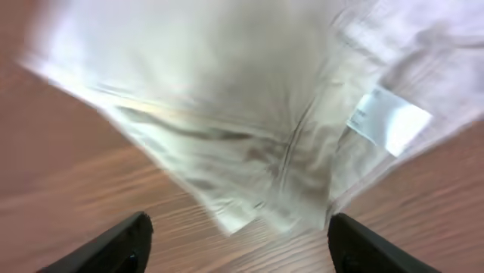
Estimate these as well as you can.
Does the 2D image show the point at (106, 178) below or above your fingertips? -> Above
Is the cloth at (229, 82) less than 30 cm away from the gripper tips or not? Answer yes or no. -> Yes
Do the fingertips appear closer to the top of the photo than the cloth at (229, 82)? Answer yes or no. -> No
